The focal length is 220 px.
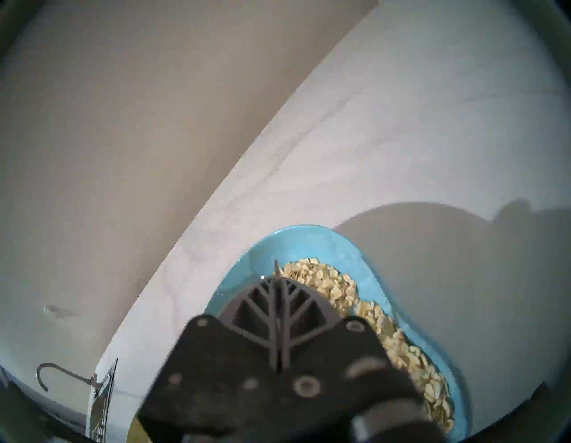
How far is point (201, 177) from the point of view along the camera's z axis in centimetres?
84.4

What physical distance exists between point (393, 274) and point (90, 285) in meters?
1.332

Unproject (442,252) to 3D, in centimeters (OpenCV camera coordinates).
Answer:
(10.3, 2.1, 12.8)

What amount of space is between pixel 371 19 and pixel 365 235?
708mm

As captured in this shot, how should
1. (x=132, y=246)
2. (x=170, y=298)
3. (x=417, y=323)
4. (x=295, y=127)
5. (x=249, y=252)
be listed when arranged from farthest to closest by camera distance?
1. (x=132, y=246)
2. (x=170, y=298)
3. (x=295, y=127)
4. (x=249, y=252)
5. (x=417, y=323)

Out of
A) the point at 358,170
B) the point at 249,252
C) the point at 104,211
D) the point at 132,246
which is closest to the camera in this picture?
the point at 249,252

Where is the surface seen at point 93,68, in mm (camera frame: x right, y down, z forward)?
(-633, -504, 558)

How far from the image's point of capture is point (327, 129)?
1.141 feet

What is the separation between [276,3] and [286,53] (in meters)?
0.177

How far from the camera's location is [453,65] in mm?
198

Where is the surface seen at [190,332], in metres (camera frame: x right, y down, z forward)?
(-0.031, 0.038, 0.069)

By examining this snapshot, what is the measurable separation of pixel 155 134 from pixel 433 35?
83.2cm

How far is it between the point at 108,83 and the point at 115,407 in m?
1.002

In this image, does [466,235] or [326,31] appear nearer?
[466,235]

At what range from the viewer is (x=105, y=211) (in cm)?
80.1

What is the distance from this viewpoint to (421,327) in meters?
0.114

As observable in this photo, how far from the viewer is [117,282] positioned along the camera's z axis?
0.964 m

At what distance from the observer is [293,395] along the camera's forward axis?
46 millimetres

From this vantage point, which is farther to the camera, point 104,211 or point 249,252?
point 104,211

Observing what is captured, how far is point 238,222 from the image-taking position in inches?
16.78

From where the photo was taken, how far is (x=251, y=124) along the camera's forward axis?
31.40 inches

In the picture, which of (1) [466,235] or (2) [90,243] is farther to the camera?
(2) [90,243]

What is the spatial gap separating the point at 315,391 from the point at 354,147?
0.268 meters
